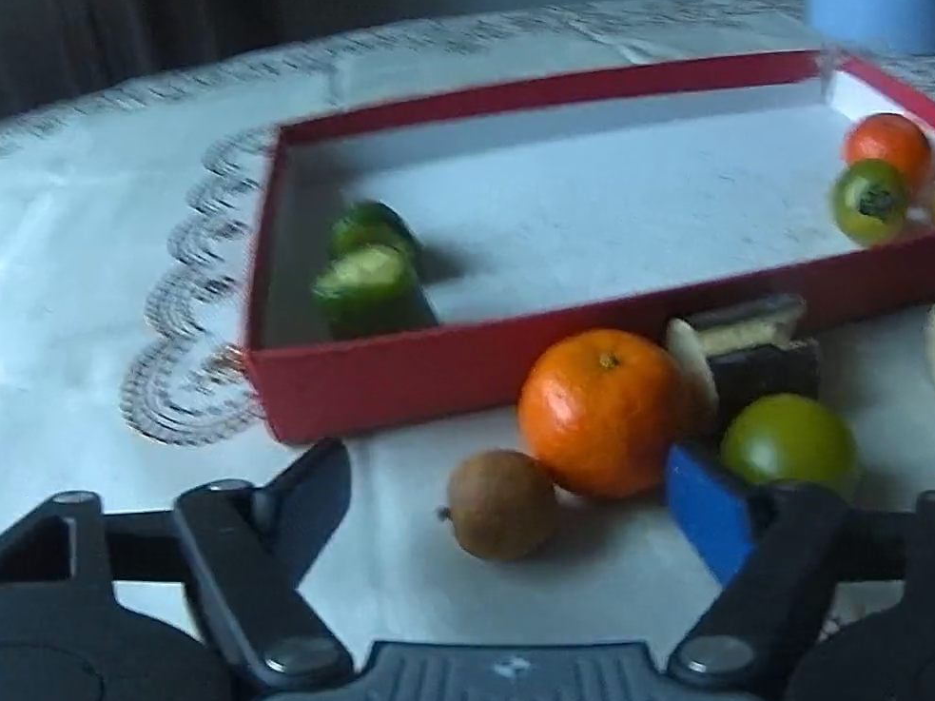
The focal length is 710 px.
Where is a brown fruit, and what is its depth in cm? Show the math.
Pixel: (503, 504)
Opposite edges: (476, 452), (527, 558)
Size in the image = sqrt((527 - 476)^2 + (558 - 452)^2) = 118 px
True size ≈ 2.7 cm
Depth = focal length * true size / size in the image = 710 * 2.7 / 118 = 16.2 cm
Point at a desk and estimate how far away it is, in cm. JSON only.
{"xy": [9, 295], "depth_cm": 27.7}
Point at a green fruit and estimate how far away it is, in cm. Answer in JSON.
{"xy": [871, 202], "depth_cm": 24.3}
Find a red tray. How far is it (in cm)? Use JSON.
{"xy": [456, 366], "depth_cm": 18.6}
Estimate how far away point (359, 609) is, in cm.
14.8
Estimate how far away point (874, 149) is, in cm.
27.6
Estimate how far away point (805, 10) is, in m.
0.582
